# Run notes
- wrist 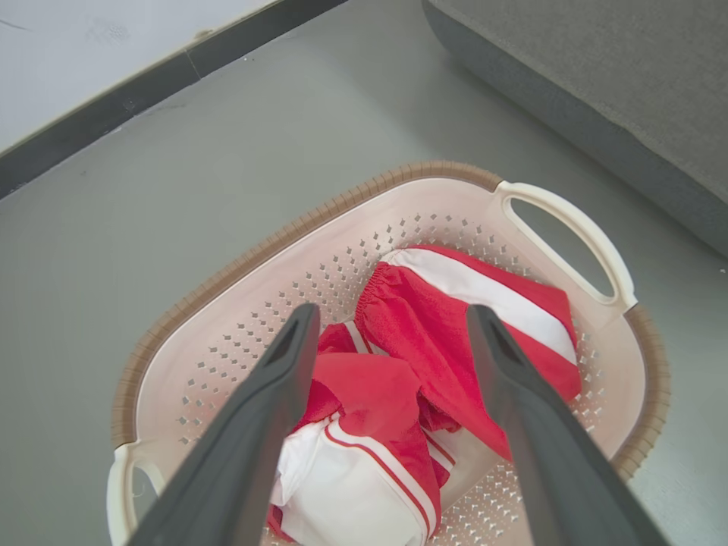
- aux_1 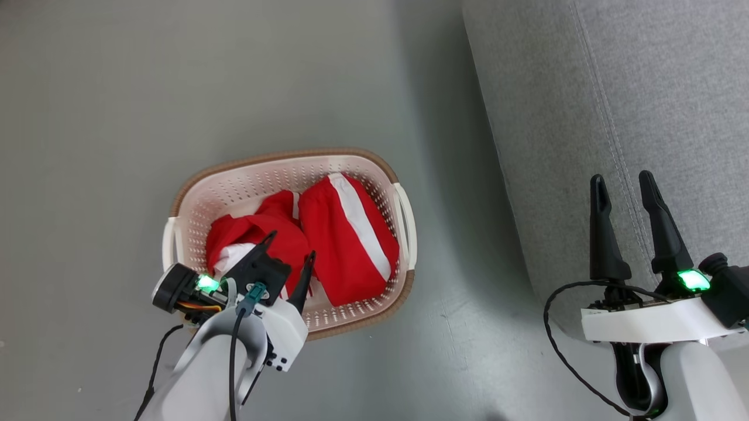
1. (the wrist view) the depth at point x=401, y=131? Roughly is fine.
Depth: 20 in.
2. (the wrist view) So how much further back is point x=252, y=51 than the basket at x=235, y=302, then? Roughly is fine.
Roughly 12 in.
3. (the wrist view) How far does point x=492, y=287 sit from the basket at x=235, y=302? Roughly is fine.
Somewhere around 7 in.
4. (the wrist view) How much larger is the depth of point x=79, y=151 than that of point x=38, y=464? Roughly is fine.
Around 6 in, I think.
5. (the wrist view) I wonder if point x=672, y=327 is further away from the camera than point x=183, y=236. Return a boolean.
False
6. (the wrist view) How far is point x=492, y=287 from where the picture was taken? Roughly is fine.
About 10 in from the camera.
